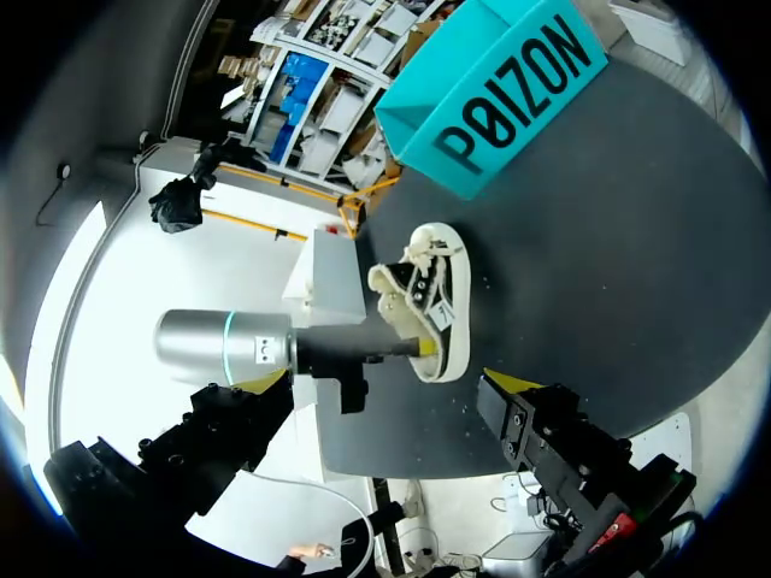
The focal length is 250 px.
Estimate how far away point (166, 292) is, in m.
1.382
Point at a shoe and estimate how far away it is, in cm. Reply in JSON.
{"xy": [424, 289], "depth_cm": 35.0}
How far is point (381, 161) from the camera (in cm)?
235.6
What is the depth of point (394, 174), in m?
2.196
